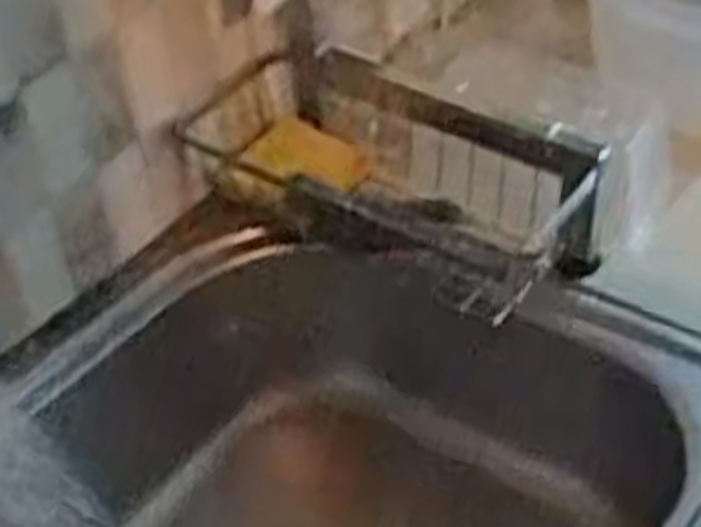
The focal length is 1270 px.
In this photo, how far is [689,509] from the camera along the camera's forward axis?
2.174ft

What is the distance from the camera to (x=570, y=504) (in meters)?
0.82

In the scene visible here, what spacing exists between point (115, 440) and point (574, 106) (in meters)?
0.41

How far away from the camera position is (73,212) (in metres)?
0.75

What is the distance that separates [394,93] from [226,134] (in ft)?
0.37

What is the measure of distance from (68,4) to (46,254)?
0.469ft

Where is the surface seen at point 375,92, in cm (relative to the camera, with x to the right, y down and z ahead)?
(1.7, -10.8, 81.9)

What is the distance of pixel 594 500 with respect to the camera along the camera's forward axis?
810mm

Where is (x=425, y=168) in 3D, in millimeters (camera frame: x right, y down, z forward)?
(47, -59, 802)

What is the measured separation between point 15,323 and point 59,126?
0.385 ft

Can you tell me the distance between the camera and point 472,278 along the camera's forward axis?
29.40 inches

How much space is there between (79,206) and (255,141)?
136 mm

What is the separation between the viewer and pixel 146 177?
0.79 m

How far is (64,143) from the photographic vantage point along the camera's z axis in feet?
2.40

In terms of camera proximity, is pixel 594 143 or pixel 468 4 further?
pixel 468 4

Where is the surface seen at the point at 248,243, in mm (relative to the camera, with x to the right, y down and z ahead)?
(-65, -12, 823)

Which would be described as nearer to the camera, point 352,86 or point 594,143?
point 594,143

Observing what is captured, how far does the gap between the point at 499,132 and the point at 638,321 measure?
0.14 metres

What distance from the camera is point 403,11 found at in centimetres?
89.8

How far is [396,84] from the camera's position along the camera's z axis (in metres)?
0.80
